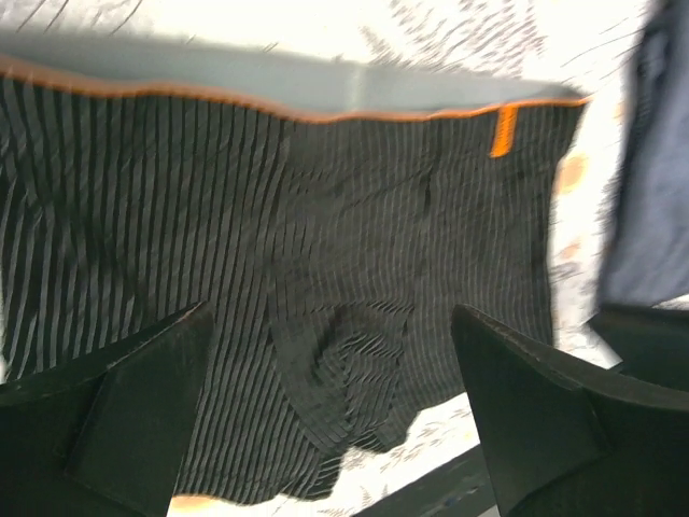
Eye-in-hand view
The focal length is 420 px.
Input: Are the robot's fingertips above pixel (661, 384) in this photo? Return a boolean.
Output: True.
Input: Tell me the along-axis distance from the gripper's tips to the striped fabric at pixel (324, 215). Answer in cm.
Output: Looks like 8 cm.
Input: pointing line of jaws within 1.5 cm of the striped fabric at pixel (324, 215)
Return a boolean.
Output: false
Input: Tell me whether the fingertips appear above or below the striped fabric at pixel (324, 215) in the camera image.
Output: The fingertips appear below the striped fabric at pixel (324, 215) in the camera image.
